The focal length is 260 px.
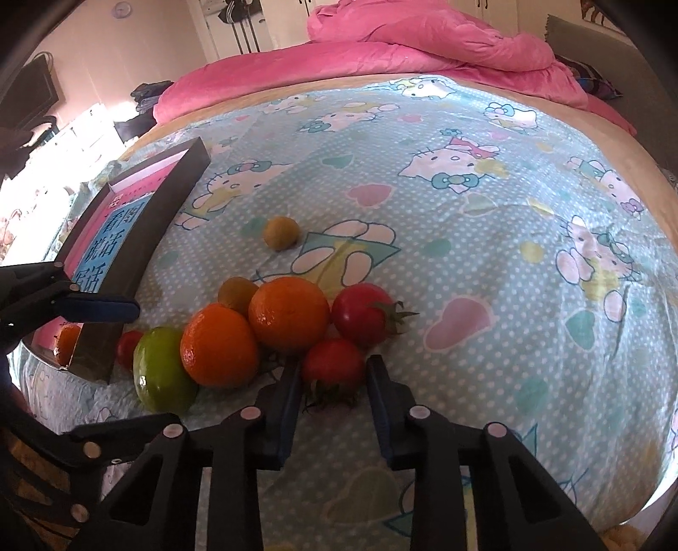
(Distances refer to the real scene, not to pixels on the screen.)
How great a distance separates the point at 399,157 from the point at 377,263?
12.7 centimetres

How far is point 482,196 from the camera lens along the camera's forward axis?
0.546 feet

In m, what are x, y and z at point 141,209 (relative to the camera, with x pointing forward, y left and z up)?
(0.238, 0.237, 0.106)

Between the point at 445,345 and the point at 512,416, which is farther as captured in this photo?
the point at 445,345

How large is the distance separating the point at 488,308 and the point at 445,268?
0.115 feet

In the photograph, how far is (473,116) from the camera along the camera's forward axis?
10.25 inches

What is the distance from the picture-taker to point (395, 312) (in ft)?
0.391

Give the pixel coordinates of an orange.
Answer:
[67, 342]

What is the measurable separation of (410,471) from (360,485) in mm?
21

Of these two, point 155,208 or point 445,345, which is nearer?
point 445,345

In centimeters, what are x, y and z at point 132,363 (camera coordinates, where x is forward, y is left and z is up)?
(12.4, 12.9, -4.2)

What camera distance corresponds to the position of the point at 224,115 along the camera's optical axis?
1.267 feet

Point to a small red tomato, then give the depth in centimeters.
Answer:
[332,366], 10.7 centimeters

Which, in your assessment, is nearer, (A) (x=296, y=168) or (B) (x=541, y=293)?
(B) (x=541, y=293)

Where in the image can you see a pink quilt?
[424, 43]

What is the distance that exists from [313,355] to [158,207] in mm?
215

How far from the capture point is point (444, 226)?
0.157 metres

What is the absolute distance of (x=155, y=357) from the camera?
110 millimetres

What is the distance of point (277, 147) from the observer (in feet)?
0.852

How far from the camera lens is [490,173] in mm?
181
